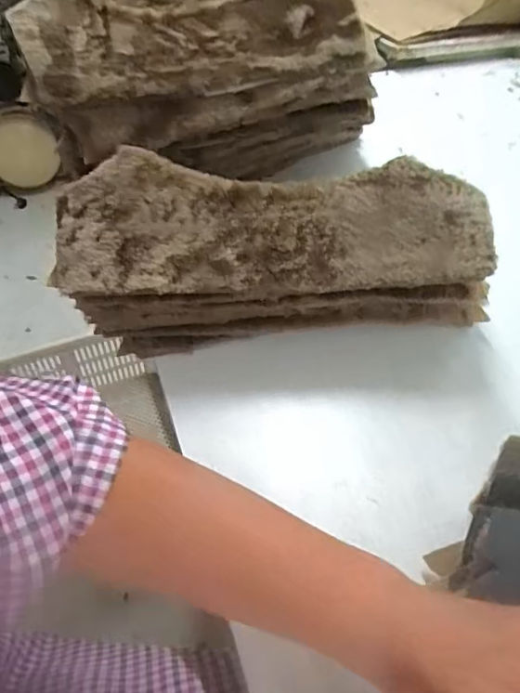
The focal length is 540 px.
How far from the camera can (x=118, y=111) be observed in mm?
490

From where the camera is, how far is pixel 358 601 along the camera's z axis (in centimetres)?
25.6

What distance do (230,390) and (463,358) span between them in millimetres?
202

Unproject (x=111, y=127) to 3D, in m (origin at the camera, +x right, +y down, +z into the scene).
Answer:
(-0.135, -0.200, 0.491)

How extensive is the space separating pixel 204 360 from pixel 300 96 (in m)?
0.303

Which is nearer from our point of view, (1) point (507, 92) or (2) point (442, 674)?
(2) point (442, 674)

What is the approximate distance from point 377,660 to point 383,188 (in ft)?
1.171

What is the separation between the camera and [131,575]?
295 millimetres

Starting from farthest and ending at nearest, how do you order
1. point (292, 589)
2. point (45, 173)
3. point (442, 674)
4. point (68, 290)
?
point (45, 173)
point (68, 290)
point (292, 589)
point (442, 674)

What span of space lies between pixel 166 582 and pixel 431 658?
0.138 metres

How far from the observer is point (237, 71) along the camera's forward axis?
0.539 meters

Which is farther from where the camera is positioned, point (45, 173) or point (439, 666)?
point (45, 173)

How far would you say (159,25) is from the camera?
531 millimetres

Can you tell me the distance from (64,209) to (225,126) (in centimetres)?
19.3

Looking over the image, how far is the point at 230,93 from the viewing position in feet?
1.690

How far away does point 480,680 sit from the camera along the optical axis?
0.706 feet

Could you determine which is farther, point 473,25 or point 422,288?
point 473,25

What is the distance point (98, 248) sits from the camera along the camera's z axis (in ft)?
1.398

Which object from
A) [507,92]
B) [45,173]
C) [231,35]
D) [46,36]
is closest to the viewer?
[46,36]

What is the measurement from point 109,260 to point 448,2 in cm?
98.6

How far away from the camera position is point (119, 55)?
1.626 ft

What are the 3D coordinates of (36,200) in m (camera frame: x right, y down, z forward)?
(-0.774, -0.507, 1.863)

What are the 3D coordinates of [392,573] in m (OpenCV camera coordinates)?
(0.068, 0.117, 0.276)
